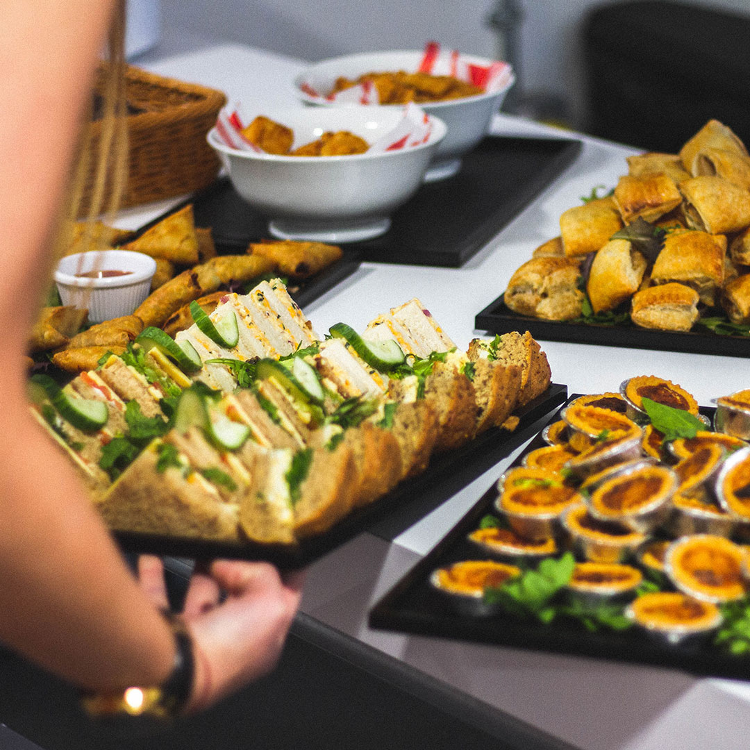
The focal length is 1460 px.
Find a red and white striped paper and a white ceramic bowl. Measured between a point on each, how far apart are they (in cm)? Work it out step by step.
Red and white striped paper: pixel (385, 142), depth ≈ 138.3 cm
White ceramic bowl: pixel (329, 178), depth ≈ 133.8 cm
Offset across the image ≈ 6.6 cm
Depth offset = 138.3 - 133.8 = 4.5 cm
Total distance = sqrt(offset across the image^2 + depth offset^2) = sqrt(6.6^2 + 4.5^2) = 8.0 cm
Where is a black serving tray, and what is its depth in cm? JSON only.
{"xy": [376, 511], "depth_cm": 90.6}
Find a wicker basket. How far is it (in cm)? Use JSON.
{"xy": [163, 138], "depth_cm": 146.1}
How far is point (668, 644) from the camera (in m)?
0.816
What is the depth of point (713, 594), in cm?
82.7
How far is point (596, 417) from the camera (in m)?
0.978
